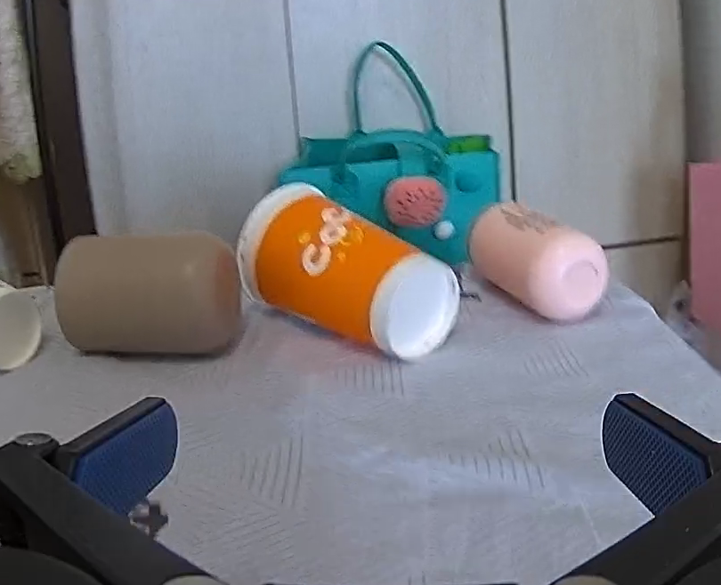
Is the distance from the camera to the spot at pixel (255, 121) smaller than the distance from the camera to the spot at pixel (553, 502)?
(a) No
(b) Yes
(a)
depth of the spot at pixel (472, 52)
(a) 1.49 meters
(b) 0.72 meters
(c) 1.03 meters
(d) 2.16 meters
(c)
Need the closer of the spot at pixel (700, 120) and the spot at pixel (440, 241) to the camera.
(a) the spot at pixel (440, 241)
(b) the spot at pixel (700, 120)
(a)
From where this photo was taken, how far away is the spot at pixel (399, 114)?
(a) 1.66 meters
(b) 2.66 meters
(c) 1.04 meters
(c)
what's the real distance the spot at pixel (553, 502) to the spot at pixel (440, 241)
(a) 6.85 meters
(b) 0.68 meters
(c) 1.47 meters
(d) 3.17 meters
(b)
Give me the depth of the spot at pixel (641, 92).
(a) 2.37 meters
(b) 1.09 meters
(b)
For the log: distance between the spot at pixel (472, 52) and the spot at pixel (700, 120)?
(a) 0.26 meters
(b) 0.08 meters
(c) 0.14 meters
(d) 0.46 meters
(d)
